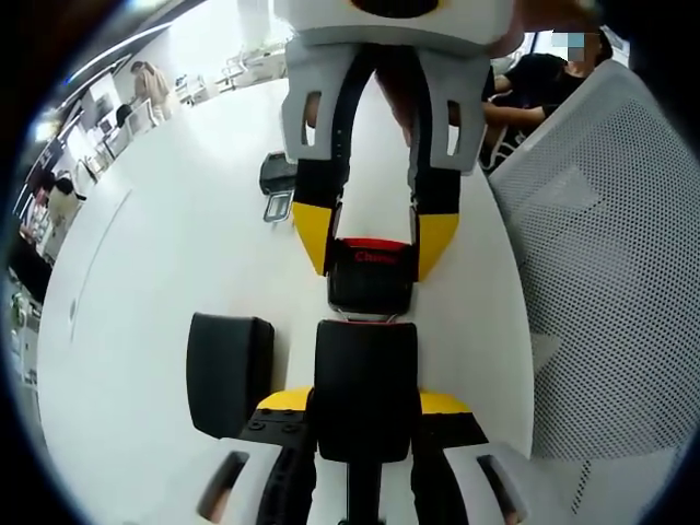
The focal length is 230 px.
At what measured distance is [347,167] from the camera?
0.342ft

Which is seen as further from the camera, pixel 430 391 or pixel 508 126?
pixel 508 126

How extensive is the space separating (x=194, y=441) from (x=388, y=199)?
233 mm

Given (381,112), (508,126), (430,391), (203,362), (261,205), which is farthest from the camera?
(508,126)

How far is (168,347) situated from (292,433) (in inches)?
5.13

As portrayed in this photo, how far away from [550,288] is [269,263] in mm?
215

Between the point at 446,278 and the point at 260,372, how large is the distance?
0.418ft

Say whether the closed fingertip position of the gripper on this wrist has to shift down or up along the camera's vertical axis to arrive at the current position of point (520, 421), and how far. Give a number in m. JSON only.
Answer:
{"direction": "down", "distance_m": 0.036}

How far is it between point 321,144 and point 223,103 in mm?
503

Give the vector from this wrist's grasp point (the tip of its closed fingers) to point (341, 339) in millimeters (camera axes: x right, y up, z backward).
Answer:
(-12, 31, 15)

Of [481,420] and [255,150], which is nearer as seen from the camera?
[481,420]

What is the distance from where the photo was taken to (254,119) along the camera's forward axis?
0.261 m

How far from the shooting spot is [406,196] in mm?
180

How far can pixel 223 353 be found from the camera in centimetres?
9.8

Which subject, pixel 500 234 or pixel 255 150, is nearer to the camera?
pixel 500 234

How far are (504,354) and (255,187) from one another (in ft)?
0.794

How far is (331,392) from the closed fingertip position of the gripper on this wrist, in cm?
3.1

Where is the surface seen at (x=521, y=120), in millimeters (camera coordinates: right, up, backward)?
(476, 468, -439)

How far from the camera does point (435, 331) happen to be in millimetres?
132

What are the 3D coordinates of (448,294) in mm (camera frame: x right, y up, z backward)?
(57, -11, -143)

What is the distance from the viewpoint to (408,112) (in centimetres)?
10.6

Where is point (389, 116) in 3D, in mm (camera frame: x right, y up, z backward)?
(39, 215, -251)

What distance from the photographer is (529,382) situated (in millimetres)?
115

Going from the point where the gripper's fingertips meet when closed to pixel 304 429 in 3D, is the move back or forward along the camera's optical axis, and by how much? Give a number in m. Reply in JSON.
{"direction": "back", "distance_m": 0.048}

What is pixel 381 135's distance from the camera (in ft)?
0.739

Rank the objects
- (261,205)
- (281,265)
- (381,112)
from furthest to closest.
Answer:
(381,112)
(261,205)
(281,265)

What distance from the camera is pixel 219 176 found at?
0.198m
